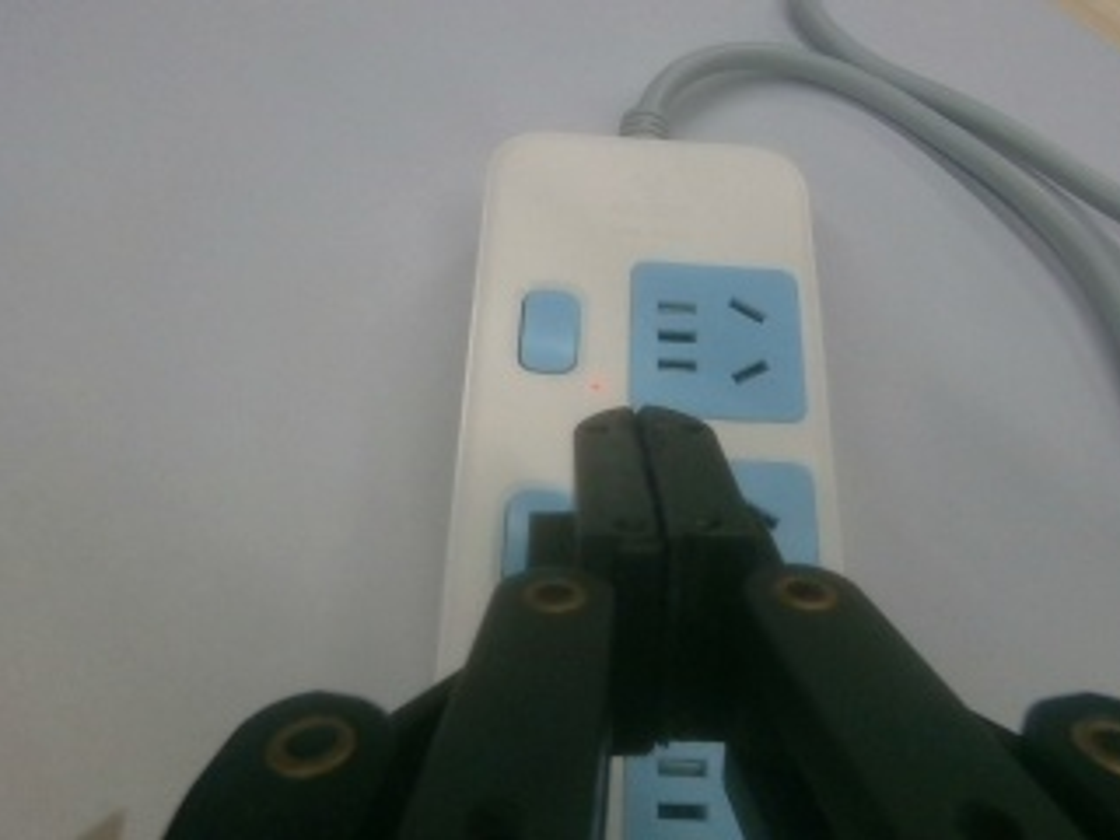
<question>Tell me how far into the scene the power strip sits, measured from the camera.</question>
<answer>That's 154 millimetres.</answer>
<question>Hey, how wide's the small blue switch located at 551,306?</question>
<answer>I'd estimate 11 millimetres.</answer>
